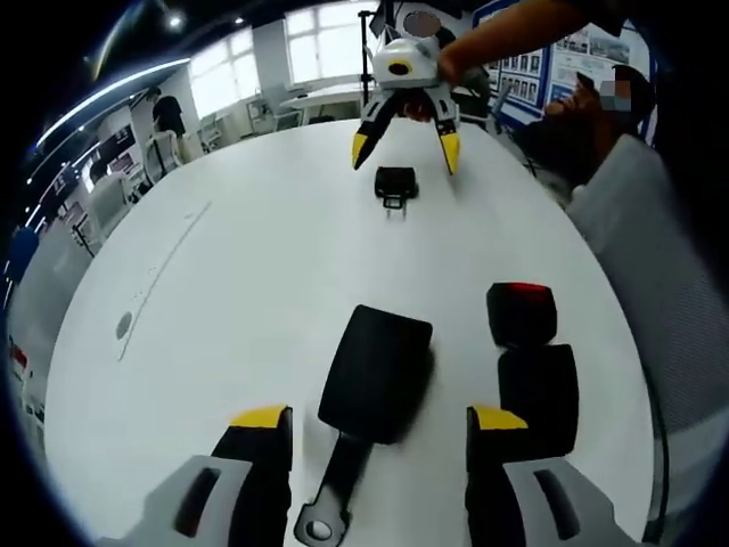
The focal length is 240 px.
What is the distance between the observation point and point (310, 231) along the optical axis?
0.787ft

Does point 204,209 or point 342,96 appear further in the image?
point 342,96

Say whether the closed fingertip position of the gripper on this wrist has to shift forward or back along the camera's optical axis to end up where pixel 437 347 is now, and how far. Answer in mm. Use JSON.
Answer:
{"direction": "forward", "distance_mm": 42}

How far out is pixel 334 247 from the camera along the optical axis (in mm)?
222

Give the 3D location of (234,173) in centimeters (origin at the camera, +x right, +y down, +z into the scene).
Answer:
(-29.6, -24.5, 39.4)

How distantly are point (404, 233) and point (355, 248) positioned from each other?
51 mm

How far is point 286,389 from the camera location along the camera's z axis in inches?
5.69

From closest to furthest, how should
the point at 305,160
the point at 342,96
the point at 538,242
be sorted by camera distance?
the point at 538,242 → the point at 305,160 → the point at 342,96

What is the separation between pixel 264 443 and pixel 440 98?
0.339m

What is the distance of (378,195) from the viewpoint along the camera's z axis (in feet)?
0.867

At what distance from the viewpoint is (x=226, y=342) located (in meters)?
0.167

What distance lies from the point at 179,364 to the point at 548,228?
41.5cm

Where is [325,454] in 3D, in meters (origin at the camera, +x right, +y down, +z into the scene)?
(-0.031, 0.097, 0.118)

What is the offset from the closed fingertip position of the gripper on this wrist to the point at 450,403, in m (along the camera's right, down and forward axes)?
(0.042, 0.011, 0.018)

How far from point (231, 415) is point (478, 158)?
478mm

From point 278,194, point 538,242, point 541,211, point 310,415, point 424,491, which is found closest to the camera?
point 424,491

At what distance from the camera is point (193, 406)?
132mm

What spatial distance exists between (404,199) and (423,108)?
0.151 metres

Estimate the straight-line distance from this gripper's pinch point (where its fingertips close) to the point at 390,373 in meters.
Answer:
0.017

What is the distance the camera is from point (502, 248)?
0.211 m

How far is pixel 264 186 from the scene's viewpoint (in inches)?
12.80

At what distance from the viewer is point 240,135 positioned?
3151 mm

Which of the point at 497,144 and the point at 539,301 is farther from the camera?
the point at 497,144

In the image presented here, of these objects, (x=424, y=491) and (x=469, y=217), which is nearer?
(x=424, y=491)

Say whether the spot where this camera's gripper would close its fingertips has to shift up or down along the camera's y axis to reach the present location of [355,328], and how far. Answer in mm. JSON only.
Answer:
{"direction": "up", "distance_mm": 37}

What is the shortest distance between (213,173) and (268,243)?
15.94 inches

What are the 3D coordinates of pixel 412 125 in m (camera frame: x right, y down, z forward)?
(0.089, -0.406, 0.485)
